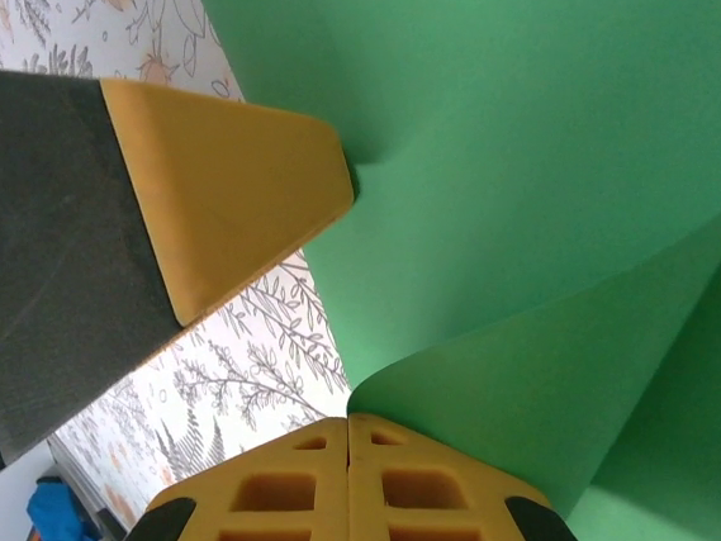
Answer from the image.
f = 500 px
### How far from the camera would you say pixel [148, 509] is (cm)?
Around 6.2 cm.

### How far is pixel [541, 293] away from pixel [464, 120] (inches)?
Somewhere around 1.2 in.

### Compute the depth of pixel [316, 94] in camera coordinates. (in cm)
Approximately 10.1 cm.

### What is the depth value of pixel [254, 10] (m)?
The camera is 0.105 m from pixel [254, 10].

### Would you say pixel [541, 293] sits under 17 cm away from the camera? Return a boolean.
true

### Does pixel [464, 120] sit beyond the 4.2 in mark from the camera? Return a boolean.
false

